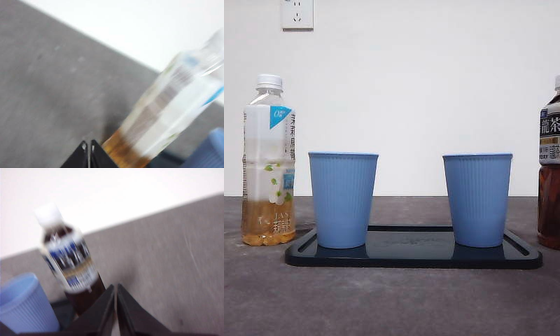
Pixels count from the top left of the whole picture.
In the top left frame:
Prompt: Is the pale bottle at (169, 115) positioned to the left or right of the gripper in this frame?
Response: right

